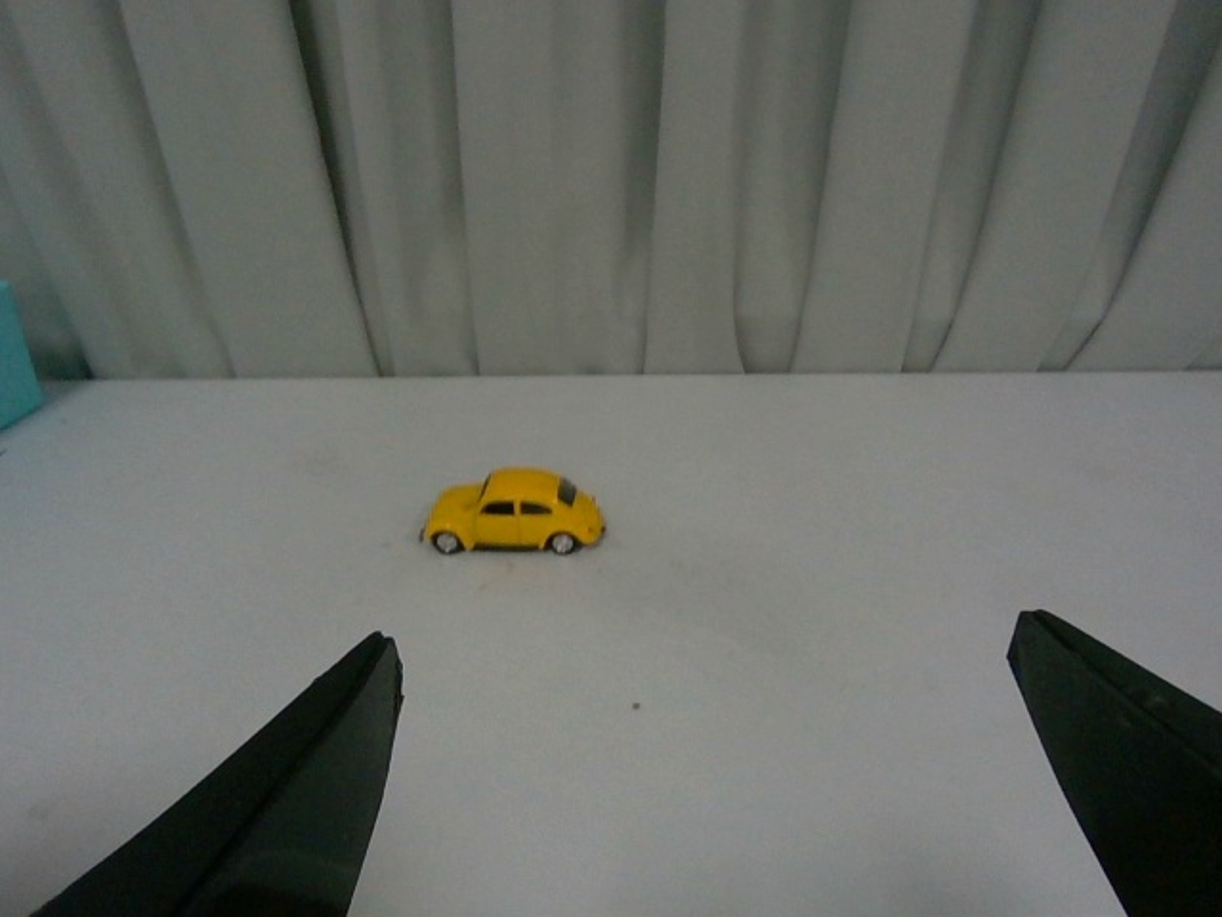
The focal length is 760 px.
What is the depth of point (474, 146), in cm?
56.2
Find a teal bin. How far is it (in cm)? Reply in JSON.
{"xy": [20, 386], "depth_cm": 62.4}
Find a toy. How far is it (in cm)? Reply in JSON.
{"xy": [527, 507], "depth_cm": 47.1}
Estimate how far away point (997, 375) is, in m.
0.700
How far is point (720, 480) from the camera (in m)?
0.570
